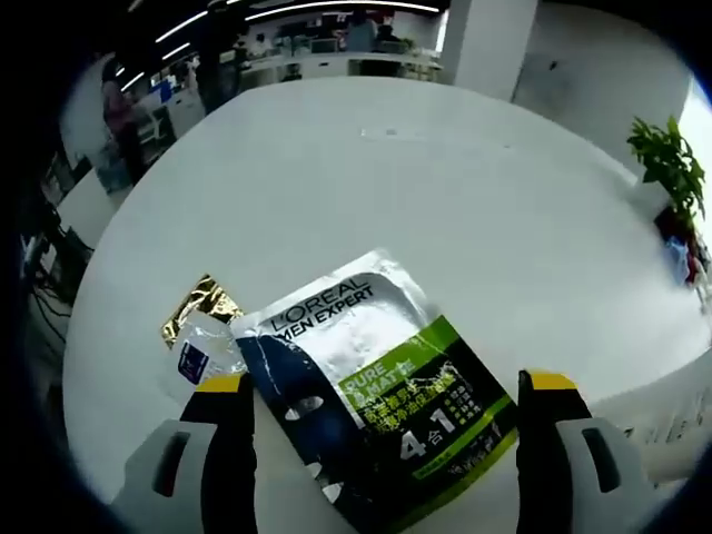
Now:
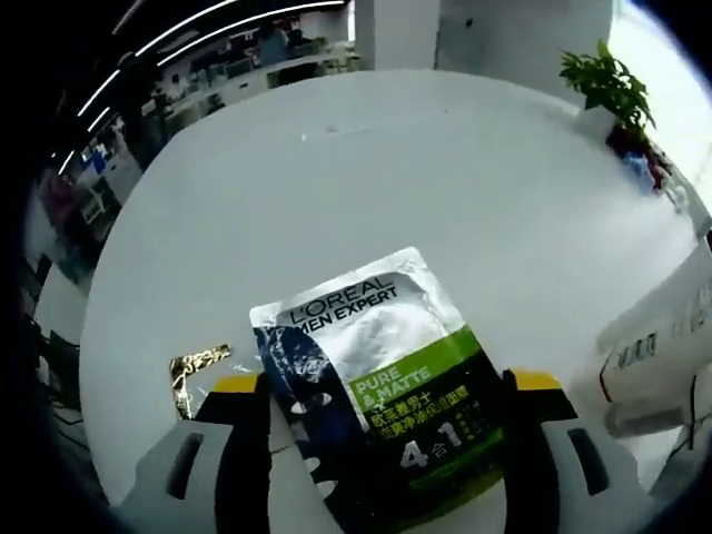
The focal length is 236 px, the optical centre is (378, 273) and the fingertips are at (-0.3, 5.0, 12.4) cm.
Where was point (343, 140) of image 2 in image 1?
[398, 145]
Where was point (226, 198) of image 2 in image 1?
[272, 169]
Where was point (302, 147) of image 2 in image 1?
[357, 140]
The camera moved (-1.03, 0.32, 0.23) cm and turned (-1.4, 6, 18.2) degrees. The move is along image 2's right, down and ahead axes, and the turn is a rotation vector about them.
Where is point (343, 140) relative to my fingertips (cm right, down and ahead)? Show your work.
Match in image 1: (398, 145)
Lens distortion: too large to triangulate
Depth ~ 25.6 cm
Right of the camera ~ -4.4 cm
Down from the camera ~ -16.5 cm
Offset = (right, down, depth) - fingertips = (-4.4, -16.5, 25.6) - (-0.3, 5.0, 12.4) = (-4.1, -21.5, 13.2) cm
Would the fingertips close on that exact spot? no
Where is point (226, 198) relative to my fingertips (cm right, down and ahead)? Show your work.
Match in image 1: (272, 169)
Lens distortion: too large to triangulate
Depth ~ 20.5 cm
Right of the camera ~ -16.4 cm
Down from the camera ~ -8.1 cm
Offset = (right, down, depth) - fingertips = (-16.4, -8.1, 20.5) - (-0.3, 5.0, 12.4) = (-16.1, -13.1, 8.1) cm
Would the fingertips close on that exact spot? no
